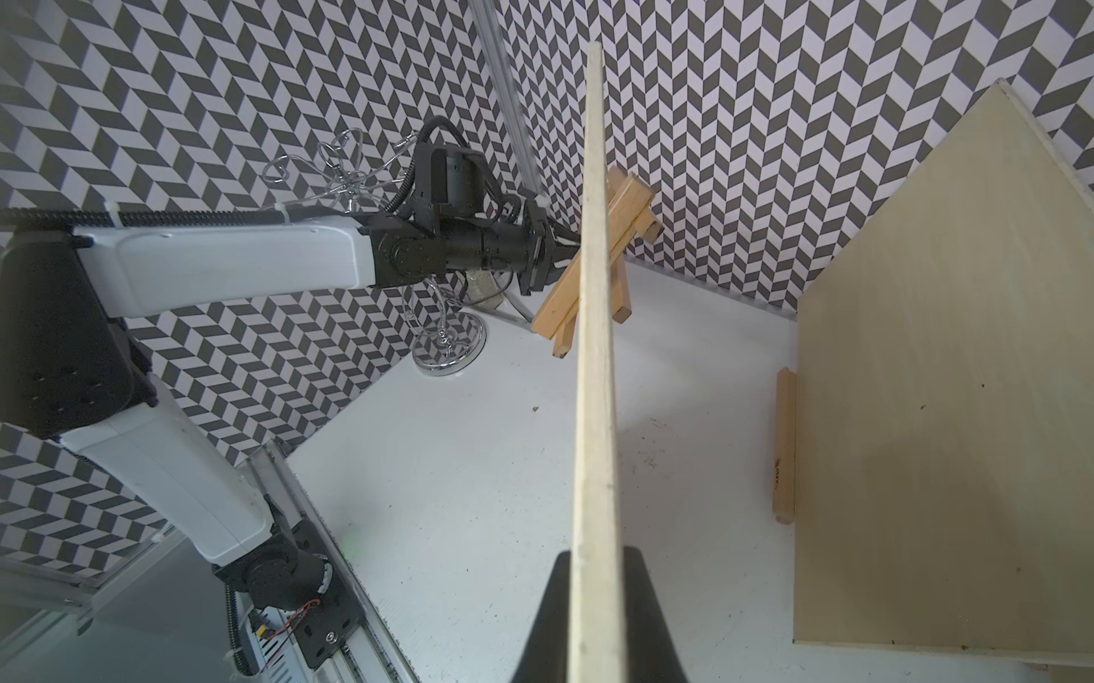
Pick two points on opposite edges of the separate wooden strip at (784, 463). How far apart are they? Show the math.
Physical span ~ 19.9 cm
Opposite edges: (783, 523), (786, 368)
Apparent span = sqrt((786 - 783)**2 + (523 - 368)**2) = 155 px
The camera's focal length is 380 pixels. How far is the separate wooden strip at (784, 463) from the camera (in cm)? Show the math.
Distance from the camera = focal length * physical span / apparent span = 380 * 19.9 / 155 = 48.8 cm
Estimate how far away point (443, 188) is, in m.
0.424
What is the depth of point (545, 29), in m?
0.647
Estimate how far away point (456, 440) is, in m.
0.618
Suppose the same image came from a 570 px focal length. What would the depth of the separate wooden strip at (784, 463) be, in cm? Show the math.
Distance from the camera = focal length * physical span / apparent span = 570 * 19.9 / 155 = 73.2 cm
